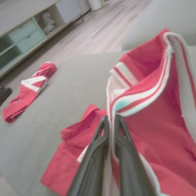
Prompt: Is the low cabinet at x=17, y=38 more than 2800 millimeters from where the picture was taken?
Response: nope

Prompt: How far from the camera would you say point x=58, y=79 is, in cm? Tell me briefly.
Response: Along the camera's viewing axis, point x=58, y=79 is 49 centimeters out.

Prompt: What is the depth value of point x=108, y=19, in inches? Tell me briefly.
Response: The distance between the lens and point x=108, y=19 is 89 inches.

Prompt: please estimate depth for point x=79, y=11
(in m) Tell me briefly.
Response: The camera is separated from point x=79, y=11 by 2.68 meters.

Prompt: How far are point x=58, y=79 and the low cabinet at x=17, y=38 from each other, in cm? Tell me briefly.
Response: The vector from point x=58, y=79 to the low cabinet at x=17, y=38 has a length of 191 centimeters.

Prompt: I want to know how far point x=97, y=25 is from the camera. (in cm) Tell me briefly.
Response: Point x=97, y=25 lies at roughly 228 centimeters from the camera.

